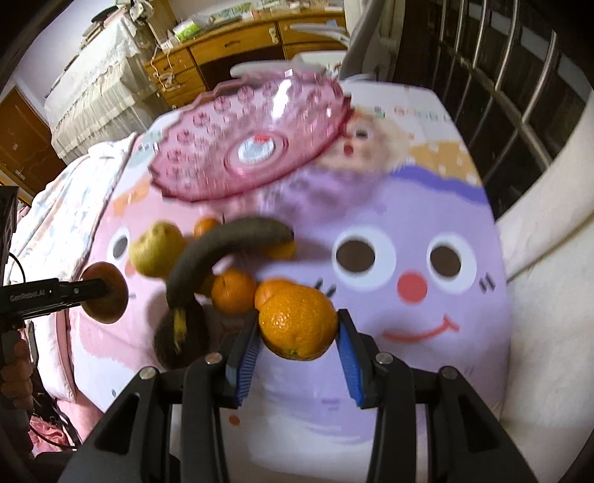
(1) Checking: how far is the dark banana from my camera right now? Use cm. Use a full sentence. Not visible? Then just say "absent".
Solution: The dark banana is at a depth of 19.5cm.
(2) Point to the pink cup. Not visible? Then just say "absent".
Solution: absent
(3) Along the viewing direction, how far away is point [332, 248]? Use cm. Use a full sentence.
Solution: Point [332, 248] lies at roughly 22.9cm from the camera.
